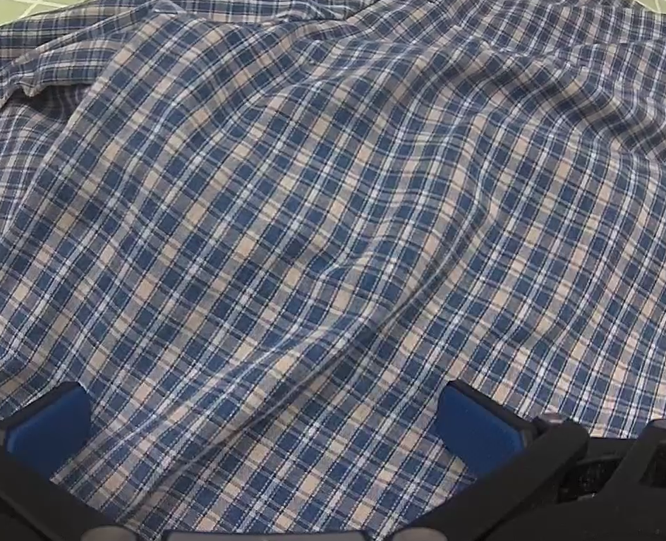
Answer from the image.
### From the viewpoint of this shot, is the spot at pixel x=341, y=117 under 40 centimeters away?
Yes.

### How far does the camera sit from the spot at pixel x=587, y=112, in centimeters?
18.1

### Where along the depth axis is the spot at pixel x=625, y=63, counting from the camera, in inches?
8.0

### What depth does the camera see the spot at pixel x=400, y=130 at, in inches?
6.9

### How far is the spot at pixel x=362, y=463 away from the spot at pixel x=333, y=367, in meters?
0.029

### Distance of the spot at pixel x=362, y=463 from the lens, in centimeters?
13.9

